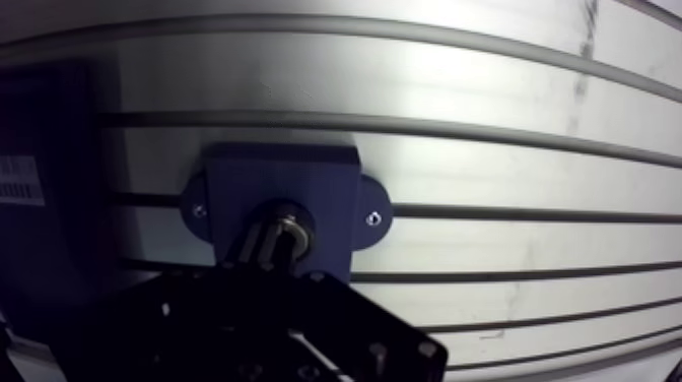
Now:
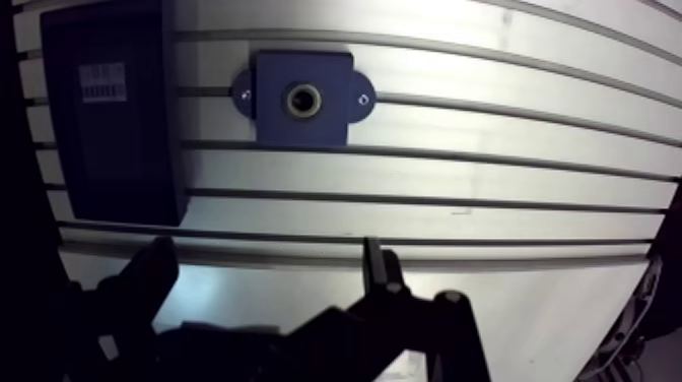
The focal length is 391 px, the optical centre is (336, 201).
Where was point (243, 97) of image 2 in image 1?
[194, 213]
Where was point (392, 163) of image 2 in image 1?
[408, 291]
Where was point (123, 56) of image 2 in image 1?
[33, 147]
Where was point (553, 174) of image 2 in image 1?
[606, 280]
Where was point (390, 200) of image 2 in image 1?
hidden
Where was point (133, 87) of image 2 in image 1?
[51, 190]
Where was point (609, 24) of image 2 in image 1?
out of view
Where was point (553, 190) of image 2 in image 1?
[603, 297]
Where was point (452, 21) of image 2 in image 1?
[506, 96]
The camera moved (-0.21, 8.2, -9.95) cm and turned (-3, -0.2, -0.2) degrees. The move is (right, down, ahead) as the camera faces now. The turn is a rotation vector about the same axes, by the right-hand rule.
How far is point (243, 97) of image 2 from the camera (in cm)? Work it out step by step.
In image 1: (194, 213)
Lens distortion: too large to triangulate
Depth by eye: about 30.8 cm
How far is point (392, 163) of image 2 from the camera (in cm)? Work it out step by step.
In image 1: (408, 291)
Lens distortion: small
With the camera's turn undone = (408, 291) rotated by (3, 0.2, 0.2) degrees = (408, 270)
Parallax in y = 270 - 163 = 107 px
Pixels from centre = 270 - 201 = 69 px
Depth = (focal length * move down - pixels from centre * move ahead) / parallax = (391 * 8.2 - 69 * (-9.95)) / 107 = (3206.2 - (-686.55)) / 107 = 3892.75 / 107 = 36.4 cm
